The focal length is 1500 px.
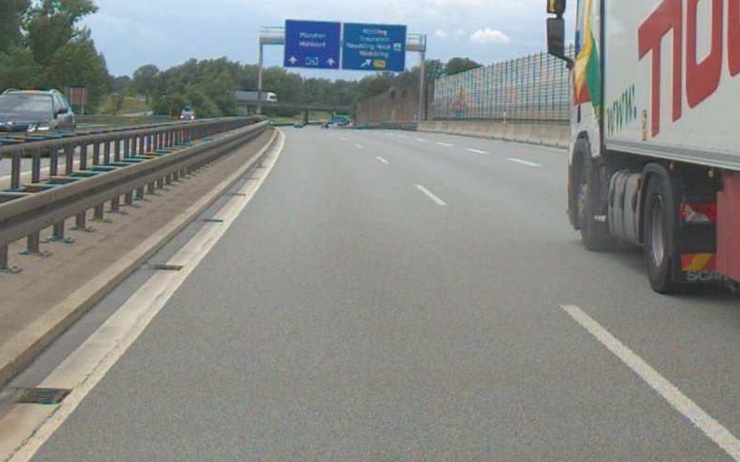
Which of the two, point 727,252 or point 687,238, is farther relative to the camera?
point 687,238

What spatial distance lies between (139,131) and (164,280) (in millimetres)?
17720

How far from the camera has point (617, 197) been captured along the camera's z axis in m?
14.6

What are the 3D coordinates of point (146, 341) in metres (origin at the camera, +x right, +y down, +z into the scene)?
(-1.50, 0.70, 10.23)

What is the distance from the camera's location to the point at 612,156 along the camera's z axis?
1486cm

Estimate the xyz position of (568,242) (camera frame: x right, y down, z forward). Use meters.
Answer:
(2.32, 0.13, 17.60)

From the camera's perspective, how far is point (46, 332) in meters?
9.88

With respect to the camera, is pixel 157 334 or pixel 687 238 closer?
pixel 157 334

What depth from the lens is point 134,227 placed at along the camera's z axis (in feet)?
58.4

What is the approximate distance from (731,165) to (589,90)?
6.27 m

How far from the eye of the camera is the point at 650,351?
9.85 metres

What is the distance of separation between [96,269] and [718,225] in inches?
219

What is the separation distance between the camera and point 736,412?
793cm

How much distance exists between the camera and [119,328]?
10.8 m

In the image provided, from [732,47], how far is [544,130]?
57298mm

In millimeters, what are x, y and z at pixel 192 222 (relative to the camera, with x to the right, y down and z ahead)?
(-2320, -116, 19697)

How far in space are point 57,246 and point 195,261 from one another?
1.40m

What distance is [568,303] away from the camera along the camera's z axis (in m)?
12.2

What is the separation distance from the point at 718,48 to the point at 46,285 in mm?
5512

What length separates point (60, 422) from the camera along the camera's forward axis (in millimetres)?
7626
